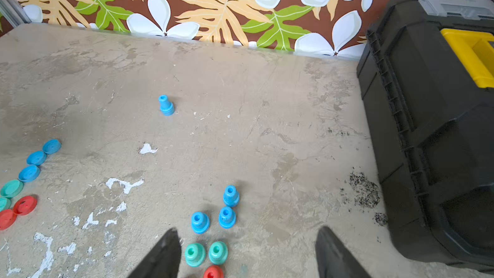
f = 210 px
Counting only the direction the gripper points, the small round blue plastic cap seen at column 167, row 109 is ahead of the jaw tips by 0.328 metres.
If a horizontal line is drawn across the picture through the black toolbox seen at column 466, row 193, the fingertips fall below it.
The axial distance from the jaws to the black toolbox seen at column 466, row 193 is 0.087 metres.
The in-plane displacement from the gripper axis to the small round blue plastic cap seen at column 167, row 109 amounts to 0.164 metres to the left and 0.089 metres down.
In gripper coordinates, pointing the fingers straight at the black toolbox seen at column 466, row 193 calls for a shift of 0.204 metres to the right and 0.059 metres down.
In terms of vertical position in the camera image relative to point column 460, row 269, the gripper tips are further up.
